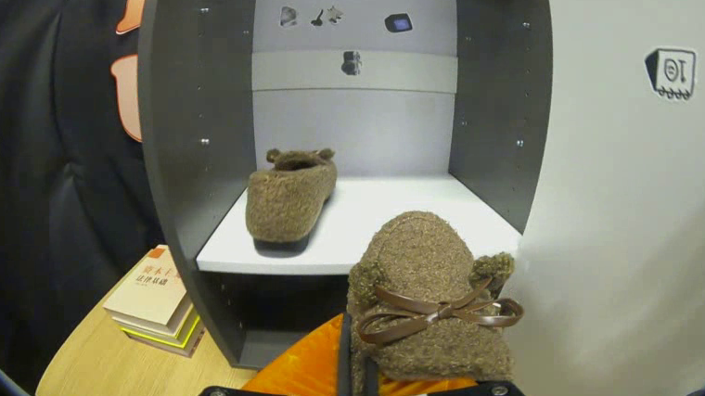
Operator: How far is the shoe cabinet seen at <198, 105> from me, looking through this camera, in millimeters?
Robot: roughly 271 millimeters
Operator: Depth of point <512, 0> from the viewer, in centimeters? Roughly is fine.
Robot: roughly 25 centimeters
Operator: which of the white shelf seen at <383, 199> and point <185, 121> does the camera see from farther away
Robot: the white shelf seen at <383, 199>
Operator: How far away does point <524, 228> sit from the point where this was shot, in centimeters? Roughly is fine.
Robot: roughly 31 centimeters
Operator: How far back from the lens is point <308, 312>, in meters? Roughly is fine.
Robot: roughly 0.42 meters
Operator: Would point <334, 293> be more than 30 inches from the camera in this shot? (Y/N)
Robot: N
